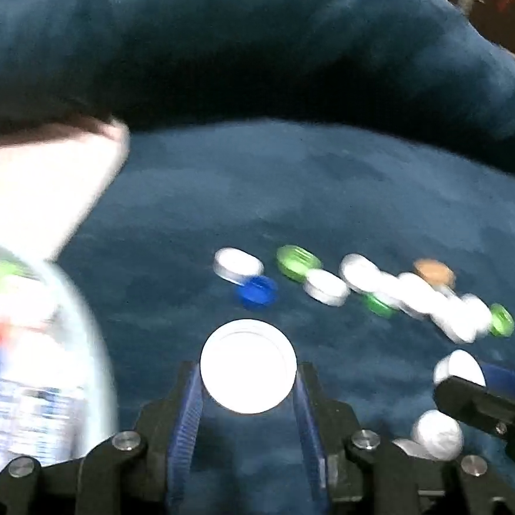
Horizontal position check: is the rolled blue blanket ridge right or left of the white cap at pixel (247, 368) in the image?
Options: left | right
left
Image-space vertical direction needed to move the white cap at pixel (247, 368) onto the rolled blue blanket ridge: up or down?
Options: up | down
up
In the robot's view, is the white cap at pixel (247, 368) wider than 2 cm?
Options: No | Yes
Yes
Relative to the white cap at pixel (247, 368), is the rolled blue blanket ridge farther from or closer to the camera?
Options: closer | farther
farther
